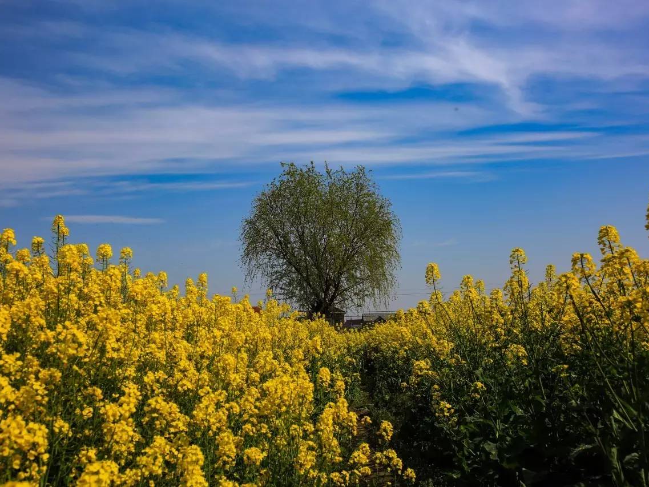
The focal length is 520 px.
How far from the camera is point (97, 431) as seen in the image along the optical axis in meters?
4.16

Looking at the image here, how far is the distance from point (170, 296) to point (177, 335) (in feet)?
10.0

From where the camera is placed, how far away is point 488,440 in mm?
5599

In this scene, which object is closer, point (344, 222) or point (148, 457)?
point (148, 457)

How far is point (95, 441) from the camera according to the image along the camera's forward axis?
4274 mm

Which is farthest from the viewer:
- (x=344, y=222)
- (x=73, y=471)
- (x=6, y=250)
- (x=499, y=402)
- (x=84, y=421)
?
(x=344, y=222)

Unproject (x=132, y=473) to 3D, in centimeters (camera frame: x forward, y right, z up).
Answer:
(350, -130, -156)

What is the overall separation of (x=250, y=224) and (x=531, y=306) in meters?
23.9

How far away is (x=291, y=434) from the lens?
4917 millimetres

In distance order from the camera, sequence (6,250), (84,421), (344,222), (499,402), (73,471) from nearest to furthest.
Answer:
(73,471), (84,421), (499,402), (6,250), (344,222)

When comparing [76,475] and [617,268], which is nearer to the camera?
[76,475]

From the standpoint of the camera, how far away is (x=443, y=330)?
34.6ft

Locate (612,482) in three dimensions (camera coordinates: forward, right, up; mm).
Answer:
(3980, 2184, -1813)

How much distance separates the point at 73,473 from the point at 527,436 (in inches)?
152

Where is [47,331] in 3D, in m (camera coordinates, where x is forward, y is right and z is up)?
(4.45, -2.39, -0.76)

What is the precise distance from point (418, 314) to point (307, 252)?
67.5ft

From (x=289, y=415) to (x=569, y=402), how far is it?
2.76 m

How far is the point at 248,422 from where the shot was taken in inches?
217

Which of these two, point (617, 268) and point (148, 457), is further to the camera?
point (617, 268)

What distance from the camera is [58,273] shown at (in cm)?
692

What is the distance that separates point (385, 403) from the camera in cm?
1038

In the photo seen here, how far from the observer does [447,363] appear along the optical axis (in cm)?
790

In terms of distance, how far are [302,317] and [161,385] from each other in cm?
1741
